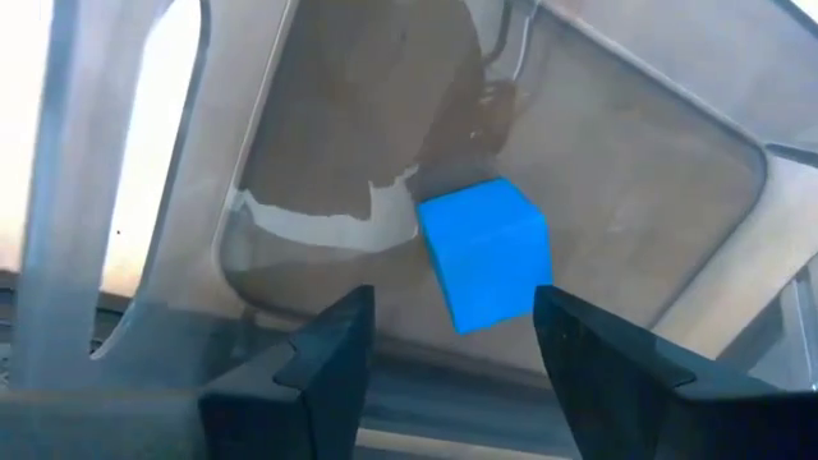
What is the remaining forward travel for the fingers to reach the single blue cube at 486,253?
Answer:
6 mm forward.
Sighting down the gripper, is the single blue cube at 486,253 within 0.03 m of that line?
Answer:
Yes
